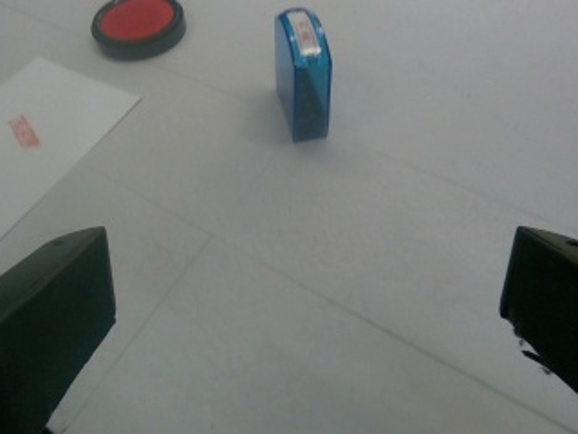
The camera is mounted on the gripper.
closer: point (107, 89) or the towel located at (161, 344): No towel in this image.
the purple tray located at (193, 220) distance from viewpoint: Not in frame.
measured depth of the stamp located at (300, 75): 19.5 centimetres.
